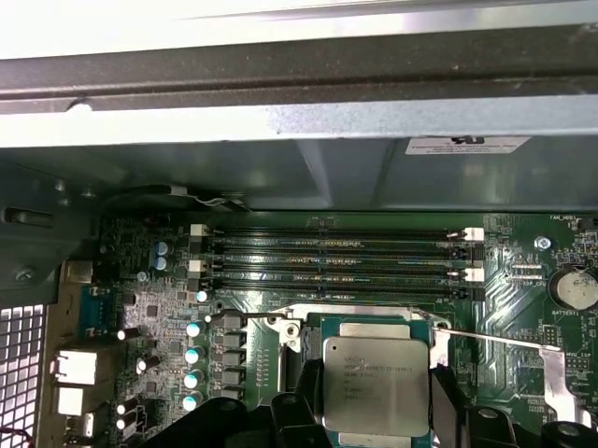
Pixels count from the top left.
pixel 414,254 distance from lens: 202 millimetres
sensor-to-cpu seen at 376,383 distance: 145 millimetres
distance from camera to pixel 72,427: 211 millimetres
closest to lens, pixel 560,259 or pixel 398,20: pixel 398,20
